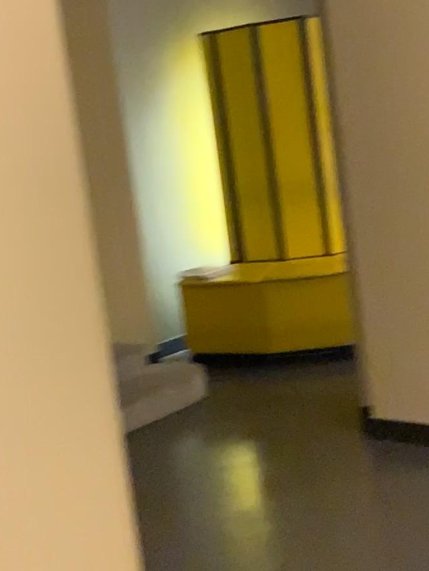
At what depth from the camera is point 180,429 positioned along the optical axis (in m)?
4.90

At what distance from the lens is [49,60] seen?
2.19 meters

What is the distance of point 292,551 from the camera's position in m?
3.39

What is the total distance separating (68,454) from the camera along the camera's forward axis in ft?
7.34

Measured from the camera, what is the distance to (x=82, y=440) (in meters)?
2.27

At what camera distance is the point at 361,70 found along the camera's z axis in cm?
409

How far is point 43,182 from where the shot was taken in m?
2.18
